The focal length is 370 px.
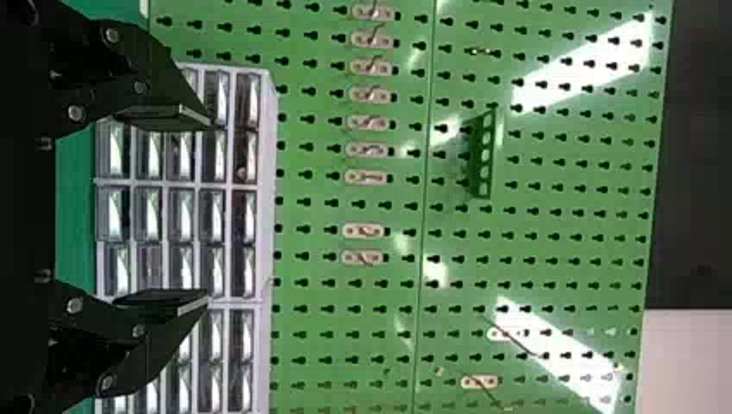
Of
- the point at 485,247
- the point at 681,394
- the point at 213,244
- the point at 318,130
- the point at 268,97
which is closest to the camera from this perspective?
the point at 213,244

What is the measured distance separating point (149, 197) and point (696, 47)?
49.97 inches

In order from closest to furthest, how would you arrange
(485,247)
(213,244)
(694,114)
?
(213,244) → (485,247) → (694,114)

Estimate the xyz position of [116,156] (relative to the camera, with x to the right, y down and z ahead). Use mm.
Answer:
(-368, -80, 541)

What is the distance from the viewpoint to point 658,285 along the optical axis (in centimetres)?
98.7

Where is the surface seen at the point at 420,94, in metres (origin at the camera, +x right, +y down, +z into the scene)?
(0.110, -0.244, 0.780)

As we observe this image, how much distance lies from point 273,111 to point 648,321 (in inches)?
44.58

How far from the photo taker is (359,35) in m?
0.759

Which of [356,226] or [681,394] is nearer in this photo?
[356,226]

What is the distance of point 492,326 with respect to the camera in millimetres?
832

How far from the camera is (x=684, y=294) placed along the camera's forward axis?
999 millimetres

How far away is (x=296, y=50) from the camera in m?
0.746

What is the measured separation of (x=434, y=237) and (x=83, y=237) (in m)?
0.612

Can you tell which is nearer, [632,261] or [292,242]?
[292,242]

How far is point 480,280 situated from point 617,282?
33.7 cm

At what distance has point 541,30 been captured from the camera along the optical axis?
0.804 metres

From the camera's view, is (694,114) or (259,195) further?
(694,114)

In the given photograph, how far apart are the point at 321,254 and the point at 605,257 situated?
0.648 metres

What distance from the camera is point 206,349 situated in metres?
0.578

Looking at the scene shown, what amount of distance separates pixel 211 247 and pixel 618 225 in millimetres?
867

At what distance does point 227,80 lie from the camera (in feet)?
1.853

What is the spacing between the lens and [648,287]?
3.227 feet

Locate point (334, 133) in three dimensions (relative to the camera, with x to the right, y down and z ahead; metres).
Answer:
(-0.069, -0.157, 0.763)
